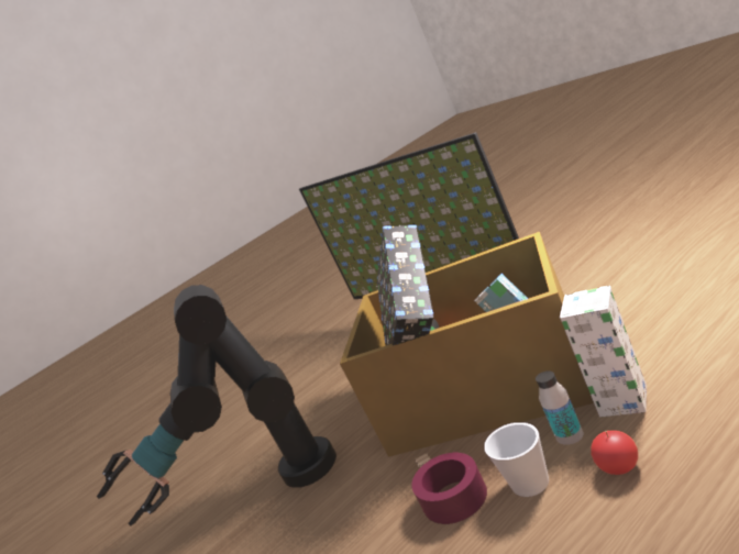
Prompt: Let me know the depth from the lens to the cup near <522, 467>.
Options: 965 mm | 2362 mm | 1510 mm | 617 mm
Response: 965 mm

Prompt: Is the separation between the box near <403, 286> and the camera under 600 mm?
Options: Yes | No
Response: No

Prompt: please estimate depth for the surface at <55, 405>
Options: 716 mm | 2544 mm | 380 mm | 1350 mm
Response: 2544 mm

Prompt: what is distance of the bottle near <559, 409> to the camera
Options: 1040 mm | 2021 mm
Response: 1040 mm

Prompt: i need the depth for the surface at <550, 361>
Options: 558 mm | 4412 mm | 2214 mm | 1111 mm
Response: 1111 mm

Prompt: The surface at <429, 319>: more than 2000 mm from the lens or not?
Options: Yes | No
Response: No

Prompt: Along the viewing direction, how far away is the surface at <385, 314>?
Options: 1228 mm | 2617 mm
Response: 1228 mm

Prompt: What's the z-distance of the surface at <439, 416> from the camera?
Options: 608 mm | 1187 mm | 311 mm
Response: 1187 mm

